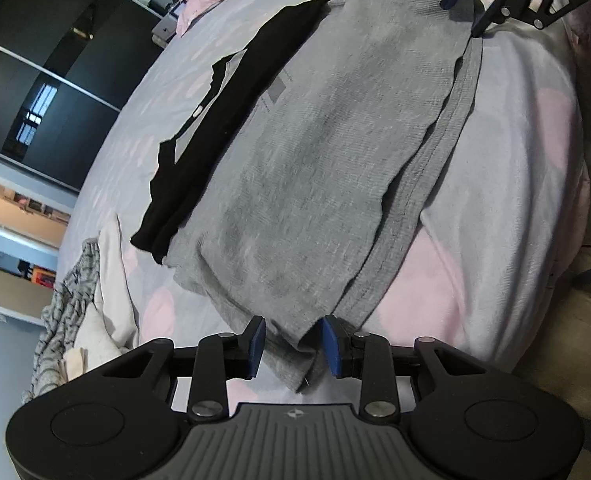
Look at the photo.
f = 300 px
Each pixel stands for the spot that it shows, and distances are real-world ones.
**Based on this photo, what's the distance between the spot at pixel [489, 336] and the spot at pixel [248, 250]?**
16.0 centimetres

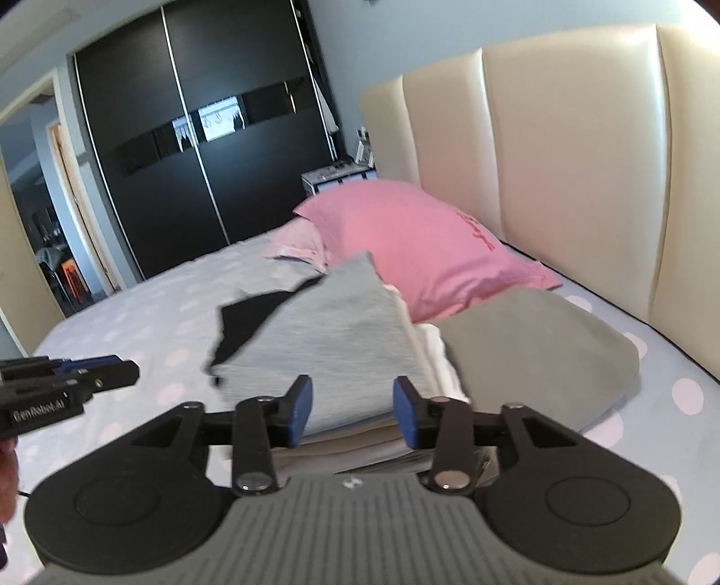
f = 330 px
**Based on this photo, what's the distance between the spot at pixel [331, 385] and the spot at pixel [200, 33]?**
247.5 centimetres

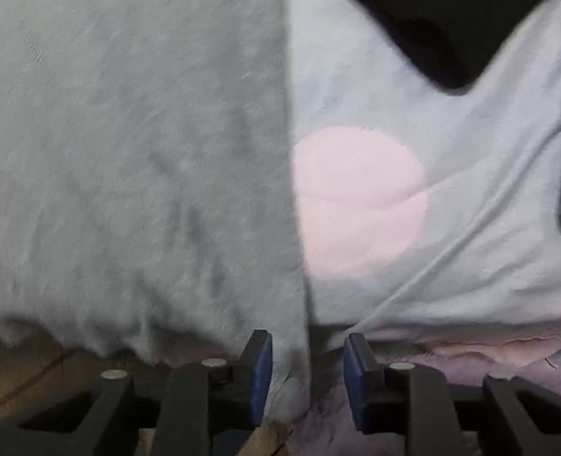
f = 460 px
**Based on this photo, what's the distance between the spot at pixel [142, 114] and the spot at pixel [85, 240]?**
7.2 centimetres

